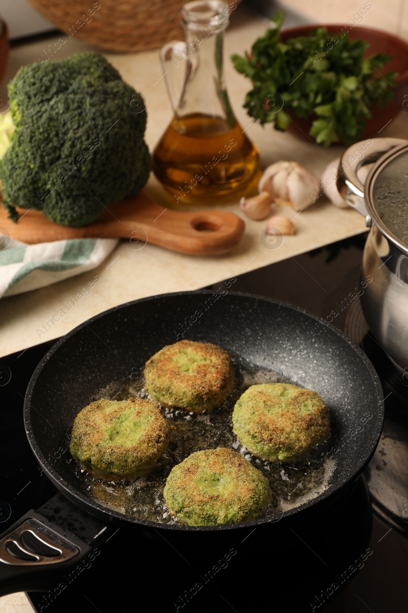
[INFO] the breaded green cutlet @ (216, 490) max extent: 3in
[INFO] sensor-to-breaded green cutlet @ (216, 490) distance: 25in
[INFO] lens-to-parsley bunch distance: 37in
